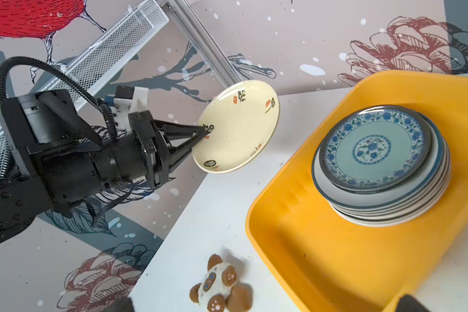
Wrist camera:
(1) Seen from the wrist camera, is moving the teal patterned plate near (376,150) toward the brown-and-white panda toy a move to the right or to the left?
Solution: left
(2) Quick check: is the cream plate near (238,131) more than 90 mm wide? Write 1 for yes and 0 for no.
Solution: 1
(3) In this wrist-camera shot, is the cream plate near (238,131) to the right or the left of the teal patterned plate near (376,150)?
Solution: left
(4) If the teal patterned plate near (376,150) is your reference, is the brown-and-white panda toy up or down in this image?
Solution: down
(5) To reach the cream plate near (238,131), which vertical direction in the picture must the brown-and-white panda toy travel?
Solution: up
